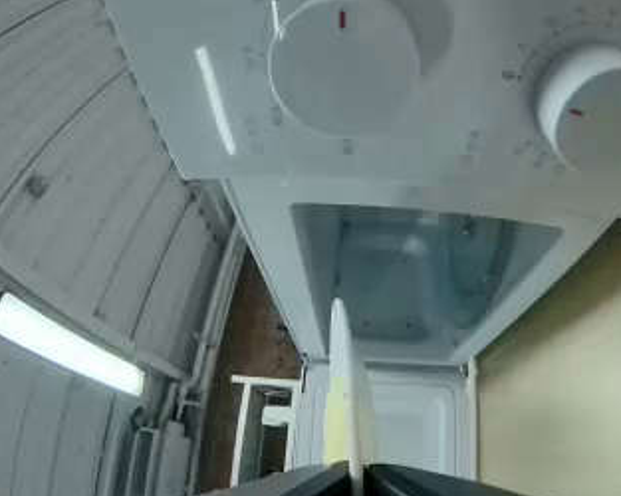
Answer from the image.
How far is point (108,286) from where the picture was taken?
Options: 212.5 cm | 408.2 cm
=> 212.5 cm
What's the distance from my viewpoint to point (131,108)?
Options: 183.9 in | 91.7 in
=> 91.7 in
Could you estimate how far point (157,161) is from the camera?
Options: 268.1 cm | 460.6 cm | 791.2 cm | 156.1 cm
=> 268.1 cm
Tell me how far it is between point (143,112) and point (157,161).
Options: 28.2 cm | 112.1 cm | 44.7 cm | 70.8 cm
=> 44.7 cm
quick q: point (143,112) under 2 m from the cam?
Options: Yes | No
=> No
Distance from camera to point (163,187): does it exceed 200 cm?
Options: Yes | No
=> Yes
